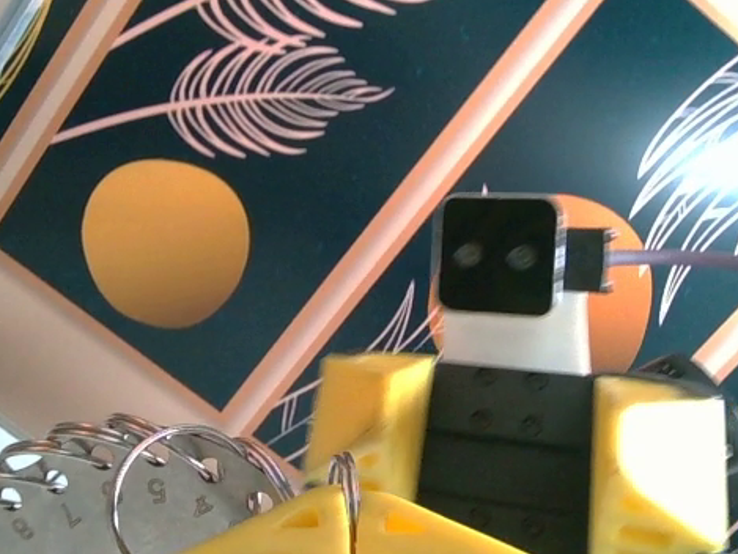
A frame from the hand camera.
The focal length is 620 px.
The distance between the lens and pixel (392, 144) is 0.620 meters.
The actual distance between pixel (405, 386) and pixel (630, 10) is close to 0.569 meters.
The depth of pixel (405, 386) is 0.155 meters.
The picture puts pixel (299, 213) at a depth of 0.635 meters.
